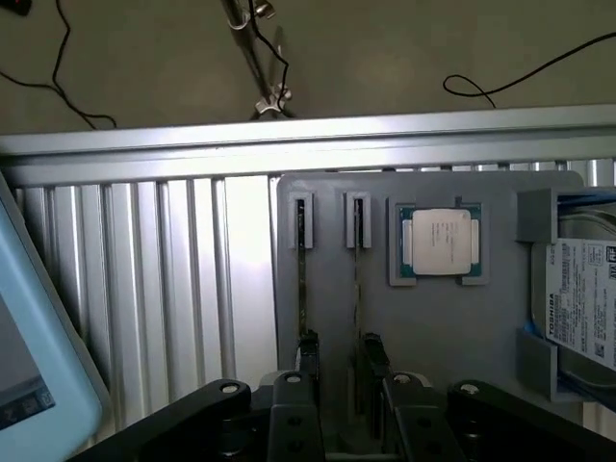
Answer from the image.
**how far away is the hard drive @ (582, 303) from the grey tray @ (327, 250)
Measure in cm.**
roughly 14.6 centimeters

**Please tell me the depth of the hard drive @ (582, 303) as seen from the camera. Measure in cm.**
roughly 19.8 centimeters

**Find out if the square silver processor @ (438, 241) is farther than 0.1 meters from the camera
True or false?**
true

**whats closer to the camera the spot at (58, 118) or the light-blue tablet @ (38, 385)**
the light-blue tablet @ (38, 385)

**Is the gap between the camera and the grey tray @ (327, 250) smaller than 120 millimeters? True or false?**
false

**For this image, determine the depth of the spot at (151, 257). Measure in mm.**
roughly 266 millimeters

